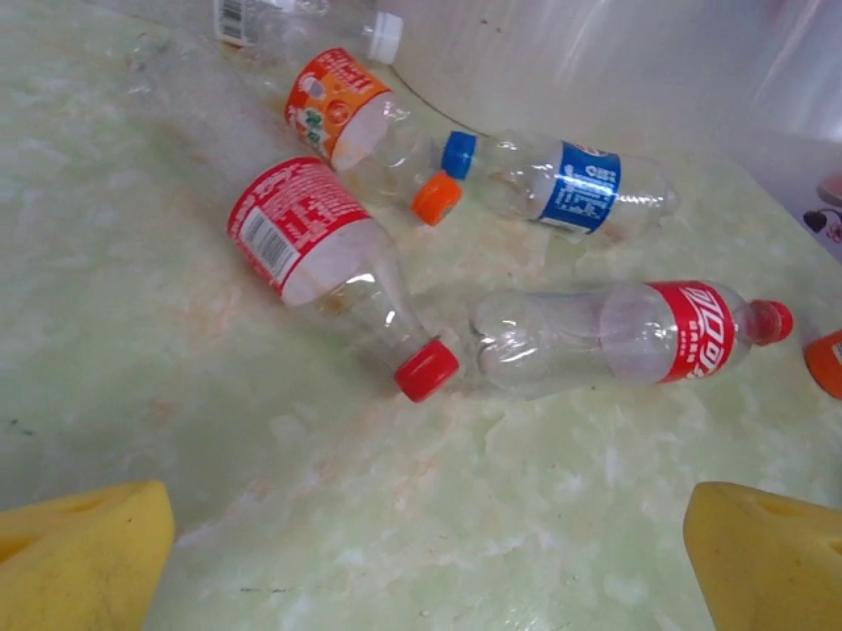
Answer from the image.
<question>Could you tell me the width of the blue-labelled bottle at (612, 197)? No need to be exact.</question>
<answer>2 inches.</answer>
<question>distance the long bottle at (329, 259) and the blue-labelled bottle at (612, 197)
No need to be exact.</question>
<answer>8 inches.</answer>
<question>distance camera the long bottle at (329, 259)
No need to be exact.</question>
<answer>9 inches.</answer>
